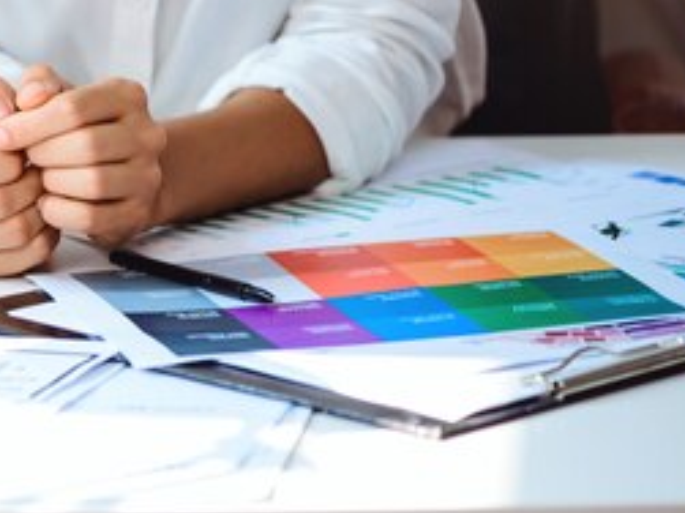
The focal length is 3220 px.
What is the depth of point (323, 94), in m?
1.854
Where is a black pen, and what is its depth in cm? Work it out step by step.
Pixel: (192, 276)
Endpoints: (110, 255), (274, 298)
Size in pixels = sqrt((274 - 110)^2 + (298 - 255)^2) = 170 px
Real size: about 8.4 cm
Distance = focal length * real size / size in pixels = 3220 * 8.4 / 170 = 159.1 cm
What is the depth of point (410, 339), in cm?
150.7
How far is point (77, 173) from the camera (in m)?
1.657
